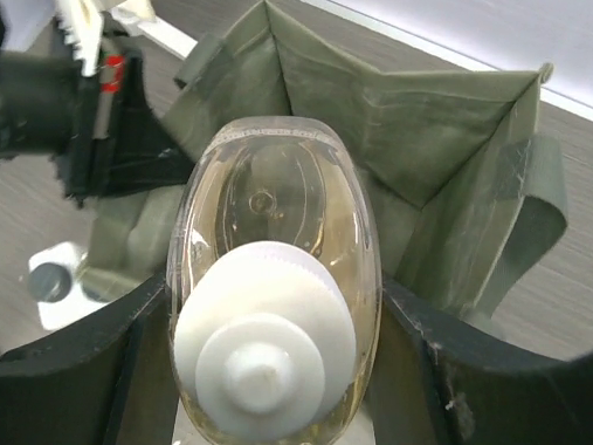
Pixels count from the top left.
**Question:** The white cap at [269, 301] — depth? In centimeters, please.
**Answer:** 7.9

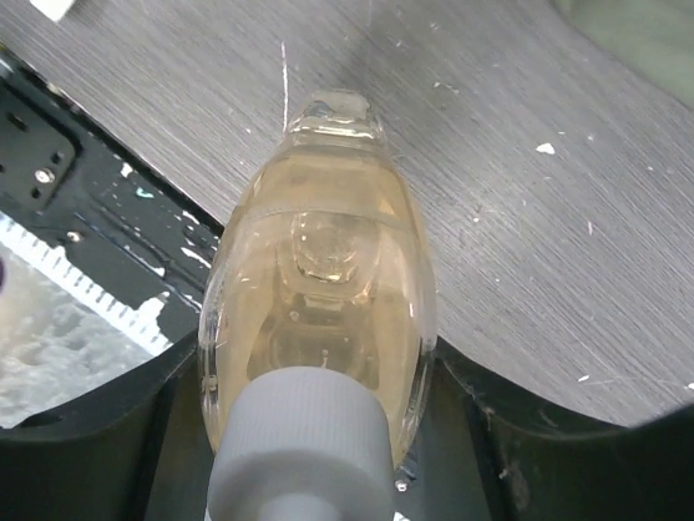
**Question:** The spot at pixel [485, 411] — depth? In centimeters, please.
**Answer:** 8.0

